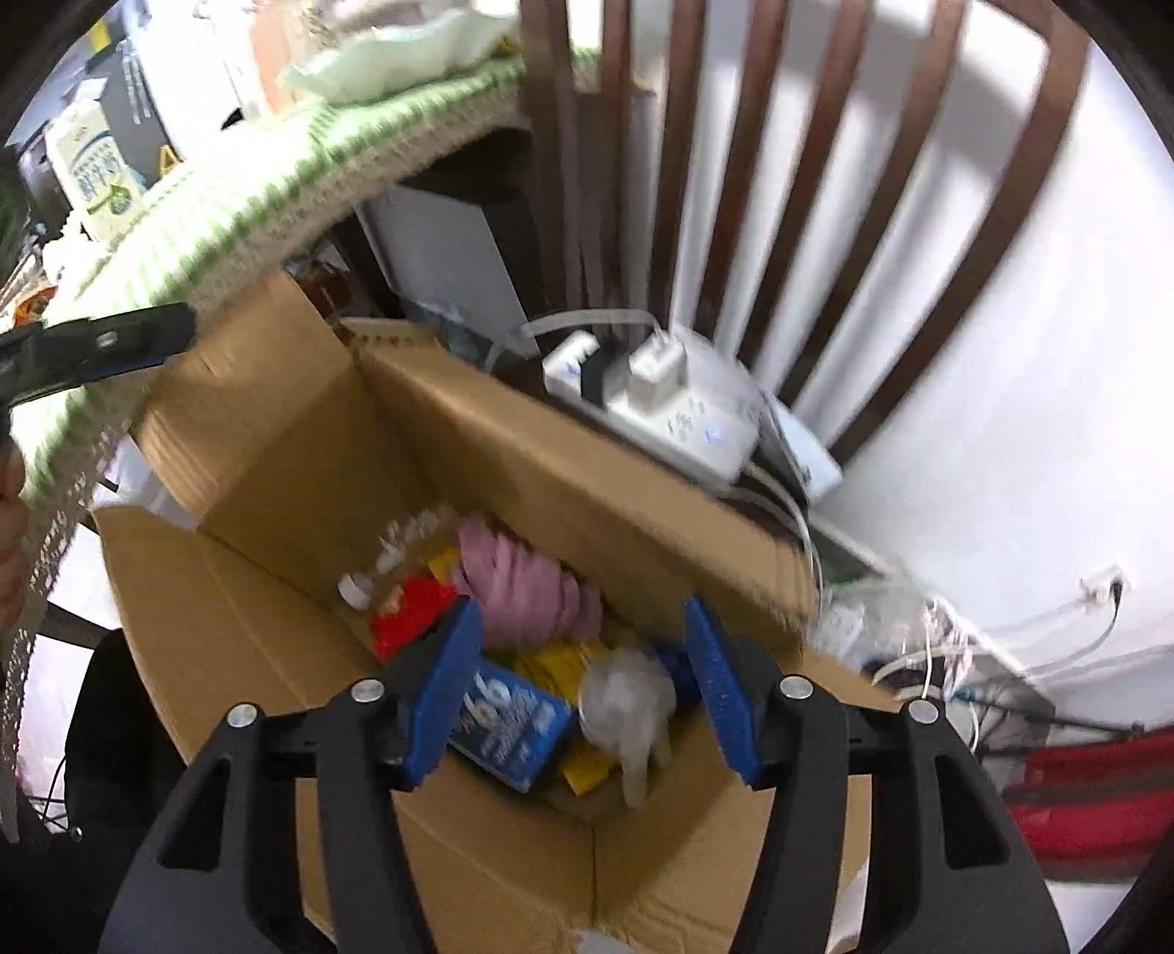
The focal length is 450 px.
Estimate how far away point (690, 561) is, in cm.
20.2
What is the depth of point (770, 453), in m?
0.415
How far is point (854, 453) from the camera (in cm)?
35.2
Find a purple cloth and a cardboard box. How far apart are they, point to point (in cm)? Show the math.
Purple cloth: at (532, 604), depth: about 30.0 cm
Cardboard box: at (295, 442), depth: about 24.6 cm
Gap across the image: about 18.5 cm
Depth gap = 30.0 - 24.6 = 5.4 cm
Distance = sqrt(gap across the image^2 + depth gap^2) = sqrt(18.5^2 + 5.4^2) = 19.3 cm
